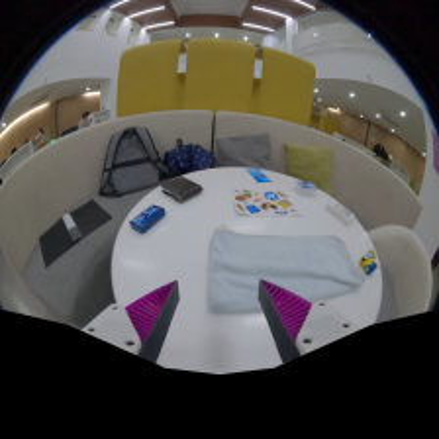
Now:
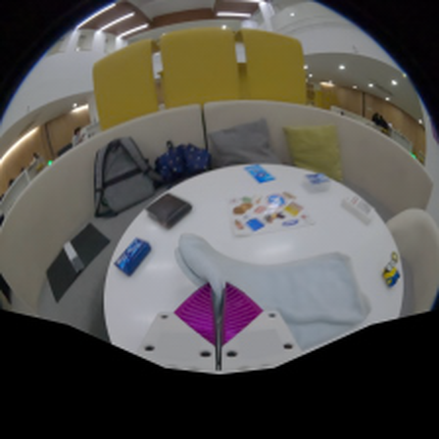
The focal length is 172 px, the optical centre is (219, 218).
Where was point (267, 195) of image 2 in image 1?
[264, 191]
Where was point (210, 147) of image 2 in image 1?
[215, 151]
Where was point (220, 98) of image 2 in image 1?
[231, 109]
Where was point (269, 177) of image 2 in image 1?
[267, 179]
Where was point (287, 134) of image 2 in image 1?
[286, 150]
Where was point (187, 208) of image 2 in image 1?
[198, 189]
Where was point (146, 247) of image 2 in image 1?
[161, 213]
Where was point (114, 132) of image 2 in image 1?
[130, 120]
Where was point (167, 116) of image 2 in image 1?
[182, 116]
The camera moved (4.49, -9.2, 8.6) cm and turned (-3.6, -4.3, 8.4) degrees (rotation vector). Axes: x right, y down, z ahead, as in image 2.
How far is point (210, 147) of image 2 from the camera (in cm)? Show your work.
Same point in image 1: (215, 151)
Lens distortion: too large to triangulate
Depth by eye ≈ 117.6 cm
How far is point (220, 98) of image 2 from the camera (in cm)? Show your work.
Same point in image 1: (231, 109)
Lens distortion: too large to triangulate
Depth by eye ≈ 107.2 cm
